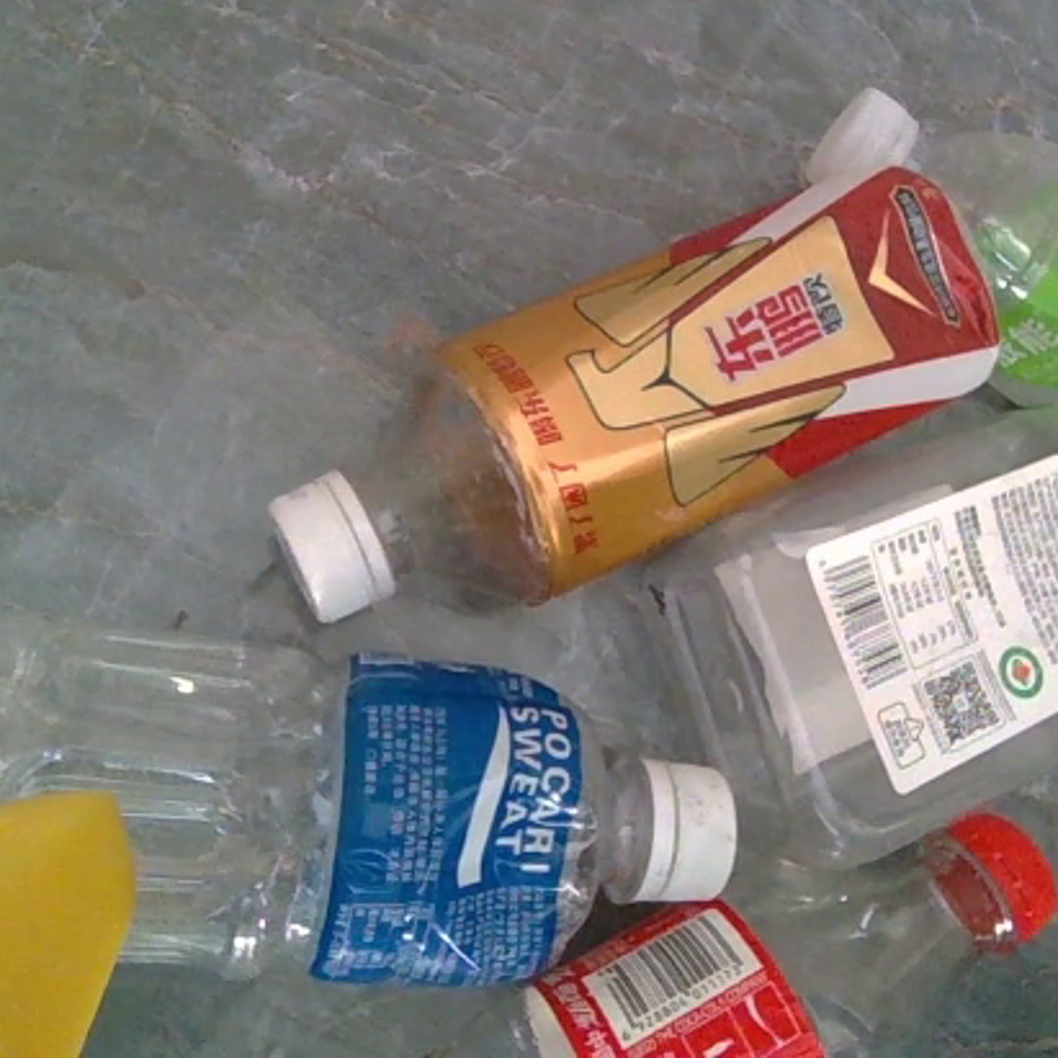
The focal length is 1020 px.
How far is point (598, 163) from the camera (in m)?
0.302
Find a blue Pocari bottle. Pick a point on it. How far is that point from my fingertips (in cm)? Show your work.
Where the fingertips would meet: at (620, 817), depth ≈ 9.4 cm
Blue Pocari bottle: at (410, 825), depth ≈ 18.9 cm
Forward = object depth - fingertip depth = 18.9 - 9.4 = 9.5 cm
Right of the fingertips ≈ -3.8 cm
Down from the fingertips ≈ 3.7 cm
Straight-line distance = √(forward² + right² + down²) = √(9.5² + (-3.8)² + 3.7²) = 10.9 cm
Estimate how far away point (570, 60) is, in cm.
30.7
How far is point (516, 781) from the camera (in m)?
0.198
